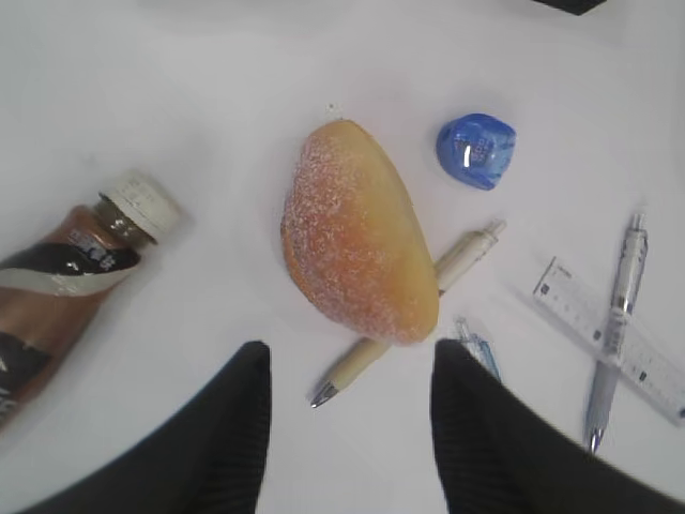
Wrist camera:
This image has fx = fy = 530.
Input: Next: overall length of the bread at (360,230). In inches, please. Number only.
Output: 4
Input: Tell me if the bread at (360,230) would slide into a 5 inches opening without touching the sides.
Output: Yes.
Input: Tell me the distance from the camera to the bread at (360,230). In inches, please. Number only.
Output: 9
